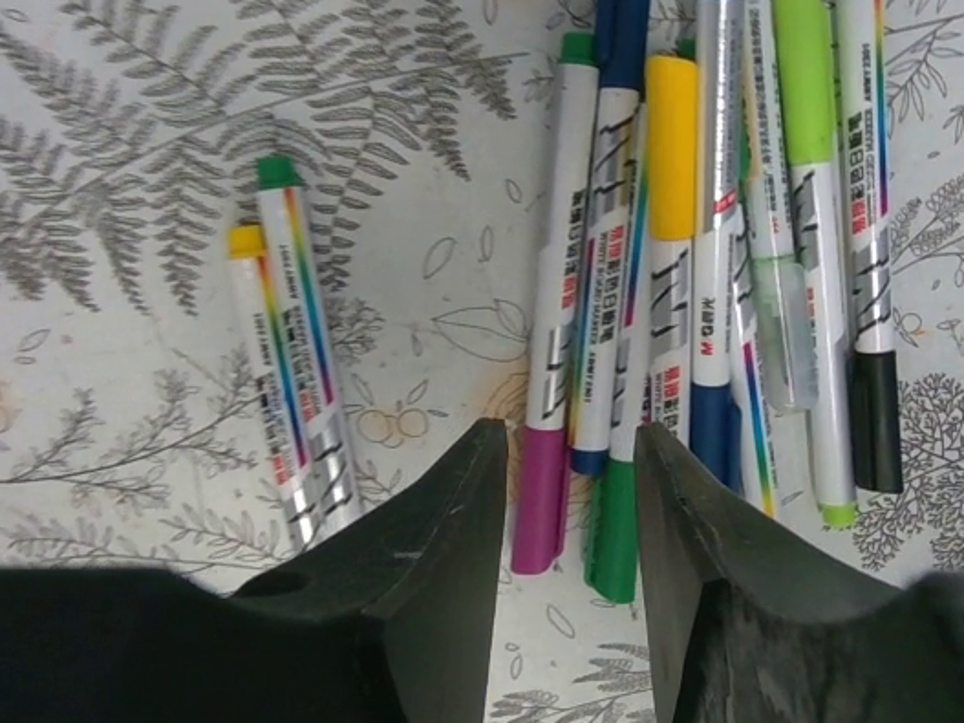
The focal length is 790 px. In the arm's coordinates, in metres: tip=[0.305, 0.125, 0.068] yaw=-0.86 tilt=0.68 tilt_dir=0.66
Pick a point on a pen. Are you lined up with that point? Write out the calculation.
Pen: at (860, 4)
Spot straight below the gripper: (563, 371)
Offset right in the image ≈ 0.073 m
Offset up in the image ≈ 0.091 m
Image right, in the arm's axes = (cos(yaw), sin(yaw)) = (cos(-0.86), sin(-0.86)) = (0.652, -0.758)
Image up, in the arm's axes = (-sin(yaw), cos(yaw)) = (0.758, 0.652)
Move = offset right · image right + offset up · image up = 0.073 · (0.652, -0.758) + 0.091 · (0.758, 0.652) = (0.117, 0.004) m
Target = tip + move = (0.305, 0.125) + (0.117, 0.004) = (0.422, 0.129) m
Distance to move = √(0.117² + 0.004²) = 0.117 m
Lined up (within 0.02 m)? 0.117 ≥ 0.02, so no
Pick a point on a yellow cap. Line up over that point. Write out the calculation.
Yellow cap: at (672, 70)
Spot straight below the gripper: (563, 371)
Offset right in the image ≈ 0.025 m
Offset up in the image ≈ 0.073 m
Image right, in the arm's axes = (cos(yaw), sin(yaw)) = (cos(-0.86), sin(-0.86)) = (0.652, -0.758)
Image up, in the arm's axes = (-sin(yaw), cos(yaw)) = (0.758, 0.652)
Move = offset right · image right + offset up · image up = 0.025 · (0.652, -0.758) + 0.073 · (0.758, 0.652) = (0.072, 0.029) m
Target = tip + move = (0.305, 0.125) + (0.072, 0.029) = (0.377, 0.154) m
Distance to move = √(0.072² + 0.029²) = 0.078 m
Lined up before moving (within 0.02 m)? 0.078 ≥ 0.02, so no
